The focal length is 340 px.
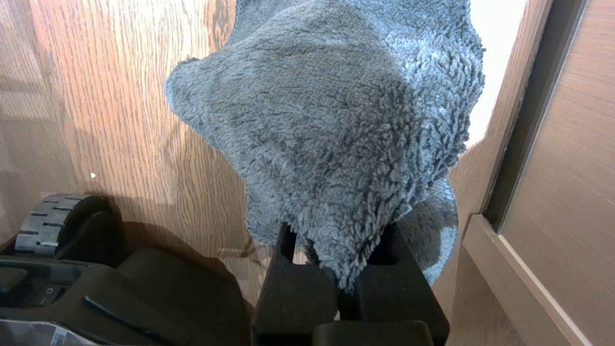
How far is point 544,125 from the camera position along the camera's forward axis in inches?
15.35

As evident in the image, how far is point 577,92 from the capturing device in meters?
0.341

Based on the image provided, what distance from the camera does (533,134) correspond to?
1.338ft

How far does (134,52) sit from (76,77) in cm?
9.1

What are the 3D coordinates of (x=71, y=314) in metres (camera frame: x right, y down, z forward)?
(-0.218, 0.131, 0.302)

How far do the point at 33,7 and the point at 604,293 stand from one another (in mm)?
683

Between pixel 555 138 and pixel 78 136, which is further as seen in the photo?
pixel 78 136

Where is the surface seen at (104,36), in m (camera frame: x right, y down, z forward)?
(-0.257, -0.172, 0.410)

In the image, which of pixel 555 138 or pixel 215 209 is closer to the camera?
pixel 555 138

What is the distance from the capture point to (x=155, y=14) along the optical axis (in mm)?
401

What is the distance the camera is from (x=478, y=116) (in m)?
0.469

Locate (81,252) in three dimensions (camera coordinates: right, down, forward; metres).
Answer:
(-0.297, 0.104, 0.428)

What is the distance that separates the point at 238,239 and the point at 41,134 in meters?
0.324

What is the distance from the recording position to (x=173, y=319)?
0.366 meters

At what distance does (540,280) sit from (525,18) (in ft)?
1.026

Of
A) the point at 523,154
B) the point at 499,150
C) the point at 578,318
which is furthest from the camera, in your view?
the point at 499,150

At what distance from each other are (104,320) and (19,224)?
0.361m

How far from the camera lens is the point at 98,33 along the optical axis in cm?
40.9

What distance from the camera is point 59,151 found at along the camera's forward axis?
0.478 meters

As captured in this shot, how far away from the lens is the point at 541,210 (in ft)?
1.263

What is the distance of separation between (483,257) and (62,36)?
2.098ft

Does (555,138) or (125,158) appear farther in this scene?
(125,158)

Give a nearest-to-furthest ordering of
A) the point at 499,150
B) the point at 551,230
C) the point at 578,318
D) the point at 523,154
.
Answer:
the point at 578,318, the point at 551,230, the point at 523,154, the point at 499,150
